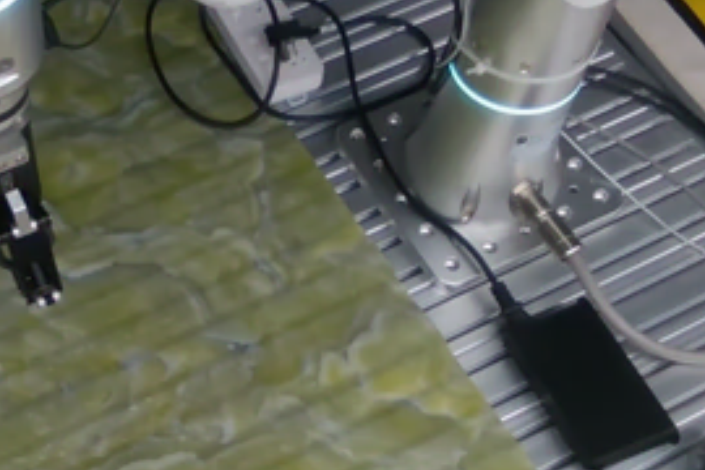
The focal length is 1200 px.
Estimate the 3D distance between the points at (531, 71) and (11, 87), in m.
0.502
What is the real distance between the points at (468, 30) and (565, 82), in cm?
9.6
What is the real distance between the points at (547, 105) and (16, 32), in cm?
55.4
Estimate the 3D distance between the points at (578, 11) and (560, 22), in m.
0.016
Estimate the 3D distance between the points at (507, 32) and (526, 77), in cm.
4.9
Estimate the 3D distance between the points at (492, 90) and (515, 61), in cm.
4.3
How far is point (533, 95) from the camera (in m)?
1.061
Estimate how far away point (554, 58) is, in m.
1.022
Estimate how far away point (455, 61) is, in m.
1.096
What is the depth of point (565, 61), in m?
1.028
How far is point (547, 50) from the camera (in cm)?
101.3
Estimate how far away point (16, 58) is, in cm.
72.9
